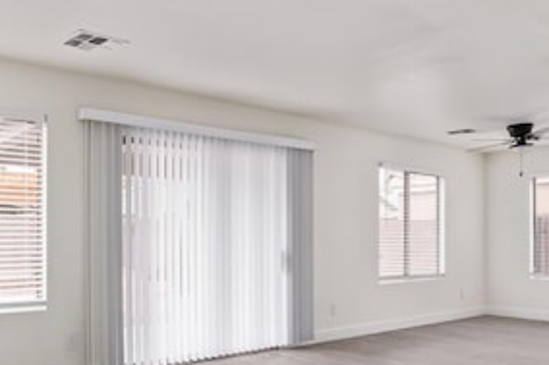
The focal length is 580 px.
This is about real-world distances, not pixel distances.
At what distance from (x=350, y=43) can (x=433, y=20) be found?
641 mm

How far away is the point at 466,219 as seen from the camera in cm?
943

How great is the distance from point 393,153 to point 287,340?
124 inches

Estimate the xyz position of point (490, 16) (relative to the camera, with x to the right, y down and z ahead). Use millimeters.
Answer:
(1366, -1042, 3933)

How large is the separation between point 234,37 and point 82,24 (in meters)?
1.05

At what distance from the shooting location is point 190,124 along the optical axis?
568cm

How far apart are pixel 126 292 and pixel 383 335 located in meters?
3.79

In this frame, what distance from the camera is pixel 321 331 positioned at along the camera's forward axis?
6939 mm

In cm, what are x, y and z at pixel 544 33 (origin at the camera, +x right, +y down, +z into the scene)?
(186, -101, 427)

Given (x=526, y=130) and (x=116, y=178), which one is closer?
(x=116, y=178)

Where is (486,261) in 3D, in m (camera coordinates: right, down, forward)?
(3.50, 1.35, 9.75)

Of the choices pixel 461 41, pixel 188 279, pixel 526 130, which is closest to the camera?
pixel 461 41

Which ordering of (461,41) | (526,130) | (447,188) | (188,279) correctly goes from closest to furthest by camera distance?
(461,41) < (188,279) < (526,130) < (447,188)

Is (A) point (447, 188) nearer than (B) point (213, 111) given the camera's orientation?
No

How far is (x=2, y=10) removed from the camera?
144 inches

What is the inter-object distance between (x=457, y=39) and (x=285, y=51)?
124 centimetres

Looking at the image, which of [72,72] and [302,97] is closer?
[72,72]

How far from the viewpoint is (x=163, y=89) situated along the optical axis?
5.58m

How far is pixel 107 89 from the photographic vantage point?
521 centimetres

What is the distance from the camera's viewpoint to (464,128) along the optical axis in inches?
301

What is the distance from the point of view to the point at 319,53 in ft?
15.2

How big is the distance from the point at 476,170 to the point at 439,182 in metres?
1.04

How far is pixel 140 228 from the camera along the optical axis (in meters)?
5.22
